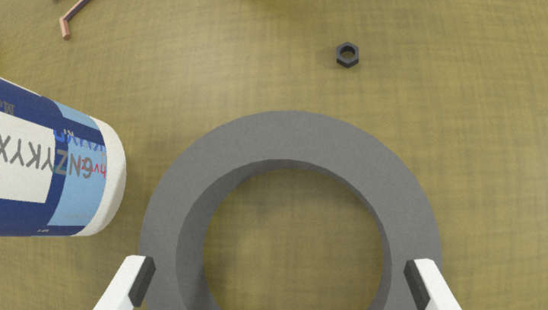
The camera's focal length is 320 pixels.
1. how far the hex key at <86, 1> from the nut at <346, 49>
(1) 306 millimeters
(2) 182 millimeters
2
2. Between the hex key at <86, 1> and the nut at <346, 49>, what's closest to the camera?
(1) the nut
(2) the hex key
1
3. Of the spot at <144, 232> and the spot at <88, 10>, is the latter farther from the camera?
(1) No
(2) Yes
2
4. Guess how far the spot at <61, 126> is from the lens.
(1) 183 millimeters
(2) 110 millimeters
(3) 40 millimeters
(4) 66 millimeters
2
